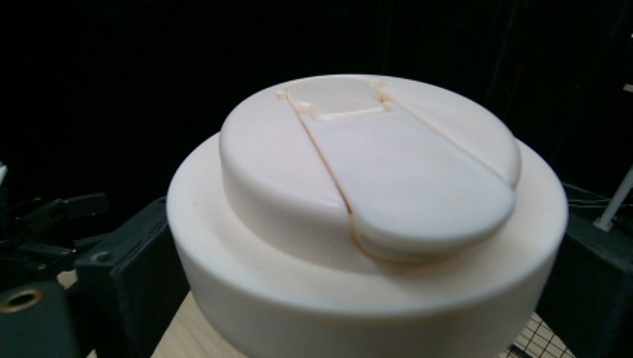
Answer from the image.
Prompt: Range to point (433, 54)?
[a] 2.8 ft [b] 4.7 ft
Response: [b]

Prompt: Range to point (23, 208)?
[a] 0.7 ft [b] 1.2 ft
Response: [b]

Prompt: Range to point (182, 322)?
[a] 1.2 ft [b] 0.6 ft
Response: [a]

